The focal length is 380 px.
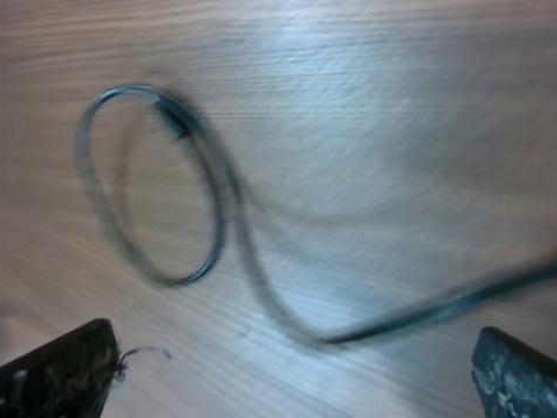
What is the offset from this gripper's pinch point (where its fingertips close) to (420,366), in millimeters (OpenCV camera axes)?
(49, 26, 44)

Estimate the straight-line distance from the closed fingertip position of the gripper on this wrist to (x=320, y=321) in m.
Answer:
0.069

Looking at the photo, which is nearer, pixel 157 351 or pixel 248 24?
pixel 248 24

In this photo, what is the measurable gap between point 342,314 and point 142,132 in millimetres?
142

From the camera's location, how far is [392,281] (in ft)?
0.459

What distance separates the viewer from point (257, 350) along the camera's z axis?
0.606 ft

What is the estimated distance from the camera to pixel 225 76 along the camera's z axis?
0.171 meters

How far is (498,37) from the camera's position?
110 mm

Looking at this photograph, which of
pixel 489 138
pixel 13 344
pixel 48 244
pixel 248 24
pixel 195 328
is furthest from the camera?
pixel 13 344

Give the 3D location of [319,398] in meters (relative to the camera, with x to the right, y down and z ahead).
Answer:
(0.019, 0.085, 0.168)

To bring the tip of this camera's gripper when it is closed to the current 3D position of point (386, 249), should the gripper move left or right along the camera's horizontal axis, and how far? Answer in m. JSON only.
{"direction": "right", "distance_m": 0.036}

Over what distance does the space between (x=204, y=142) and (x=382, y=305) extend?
110 mm

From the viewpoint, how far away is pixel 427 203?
129mm

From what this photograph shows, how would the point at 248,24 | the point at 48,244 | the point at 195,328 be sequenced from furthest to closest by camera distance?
the point at 48,244 > the point at 195,328 > the point at 248,24

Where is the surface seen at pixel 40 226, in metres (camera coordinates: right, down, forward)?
(-0.179, 0.014, 0.291)

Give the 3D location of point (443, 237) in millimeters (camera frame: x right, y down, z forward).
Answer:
(57, 10, 127)

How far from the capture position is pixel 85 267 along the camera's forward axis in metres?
0.264

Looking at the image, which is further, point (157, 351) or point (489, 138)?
point (157, 351)

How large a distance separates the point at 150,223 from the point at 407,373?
0.154 m

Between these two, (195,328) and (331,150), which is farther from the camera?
(195,328)

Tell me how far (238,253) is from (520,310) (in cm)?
11.8

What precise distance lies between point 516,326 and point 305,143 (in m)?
0.100

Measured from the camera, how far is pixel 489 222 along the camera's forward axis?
11.8cm

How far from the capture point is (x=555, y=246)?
0.357ft

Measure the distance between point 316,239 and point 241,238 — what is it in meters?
0.040

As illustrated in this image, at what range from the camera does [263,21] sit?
15.5cm

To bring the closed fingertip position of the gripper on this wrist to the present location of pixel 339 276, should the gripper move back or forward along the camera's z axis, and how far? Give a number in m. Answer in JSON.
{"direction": "forward", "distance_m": 0.058}
